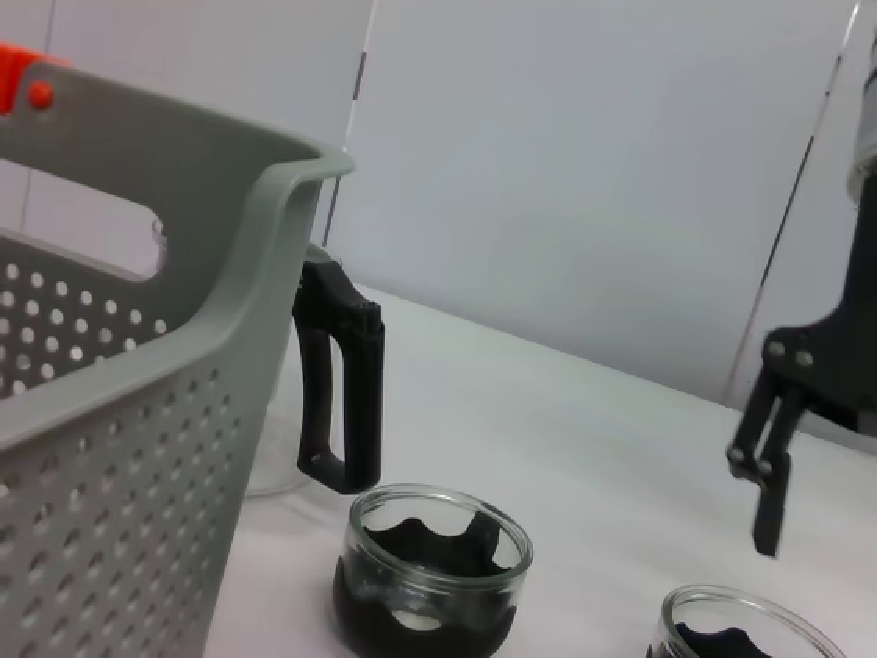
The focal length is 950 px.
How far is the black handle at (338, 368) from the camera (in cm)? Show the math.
True span: about 10.7 cm
Edge pixels: (338, 264), (338, 491)
Apparent span = 491 - 264 = 227 px
Distance = focal length * true span / apparent span = 950 * 10.7 / 227 = 44.8 cm
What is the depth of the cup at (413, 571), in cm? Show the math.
True span: about 7.4 cm
Edge pixels: (336, 571), (526, 571)
Apparent span = 526 - 336 = 190 px
Distance = focal length * true span / apparent span = 950 * 7.4 / 190 = 37.0 cm
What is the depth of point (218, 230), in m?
0.310
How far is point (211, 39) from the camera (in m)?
0.800
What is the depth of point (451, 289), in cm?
87.8
